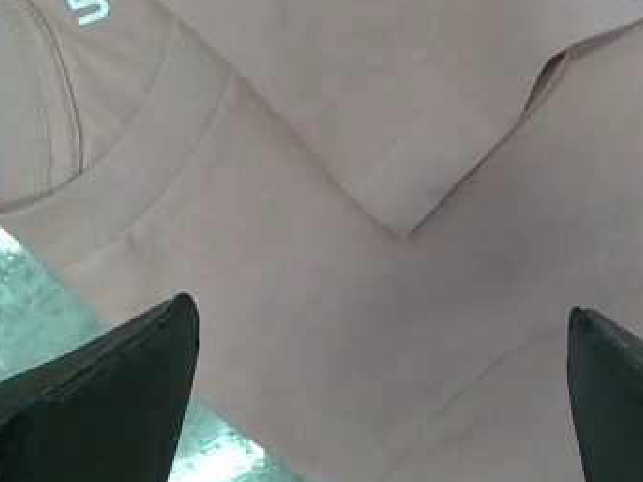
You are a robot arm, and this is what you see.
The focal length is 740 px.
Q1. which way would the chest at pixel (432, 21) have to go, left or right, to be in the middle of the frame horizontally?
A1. left

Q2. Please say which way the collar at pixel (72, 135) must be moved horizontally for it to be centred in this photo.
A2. right

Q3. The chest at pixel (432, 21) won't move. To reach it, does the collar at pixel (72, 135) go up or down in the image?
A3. up

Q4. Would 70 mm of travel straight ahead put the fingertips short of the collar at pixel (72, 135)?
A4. yes

